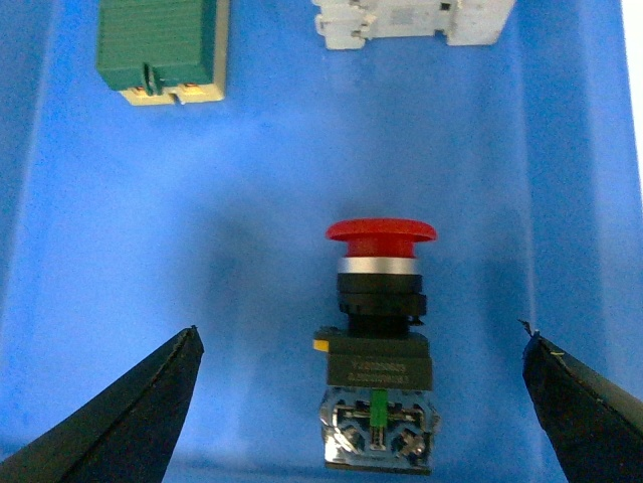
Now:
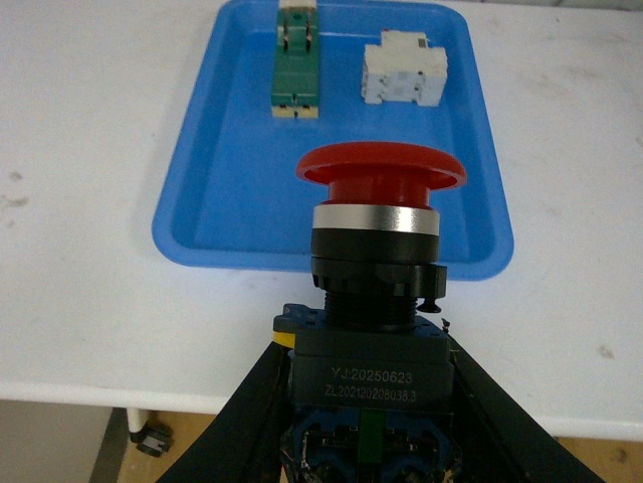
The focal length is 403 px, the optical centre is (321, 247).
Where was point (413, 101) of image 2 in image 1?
[437, 34]
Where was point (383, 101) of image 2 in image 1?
[367, 41]
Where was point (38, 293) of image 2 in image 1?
out of view
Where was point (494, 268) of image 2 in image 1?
out of view
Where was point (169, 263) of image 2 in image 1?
out of view
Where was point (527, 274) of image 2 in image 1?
out of view
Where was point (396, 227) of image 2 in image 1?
moved
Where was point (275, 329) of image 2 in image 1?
on the gripper
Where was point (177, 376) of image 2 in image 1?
out of view
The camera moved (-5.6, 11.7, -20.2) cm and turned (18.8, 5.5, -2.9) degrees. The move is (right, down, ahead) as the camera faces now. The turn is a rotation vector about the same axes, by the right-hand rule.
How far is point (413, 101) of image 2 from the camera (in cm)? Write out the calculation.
Same point in image 1: (437, 34)
Lens distortion: small
Without the rotation = (437, 34) rotated by (-18.8, -5.5, 2.9) degrees = (392, 190)
Shift in y = 190 − 101 = 89 px
Pixels from centre = 190 − 247 = -57 px
Depth = (focal length × move down − pixels from centre × move ahead) / shift = (403 × 11.7 − (-57) × (-20.2)) / 89 = (4715.1 − 1151.4) / 89 = 3563.7 / 89 = 40.0 cm
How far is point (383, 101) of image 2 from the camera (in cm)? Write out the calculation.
Same point in image 1: (367, 41)
Lens distortion: small
Without the rotation = (367, 41) rotated by (-18.8, -5.5, 2.9) degrees = (331, 191)
Shift in y = 191 − 101 = 90 px
Pixels from centre = 191 − 247 = -56 px
Depth = (focal length × move down − pixels from centre × move ahead) / shift = (403 × 11.7 − (-56) × (-20.2)) / 90 = (4715.1 − 1131.2) / 90 = 3583.9 / 90 = 39.8 cm
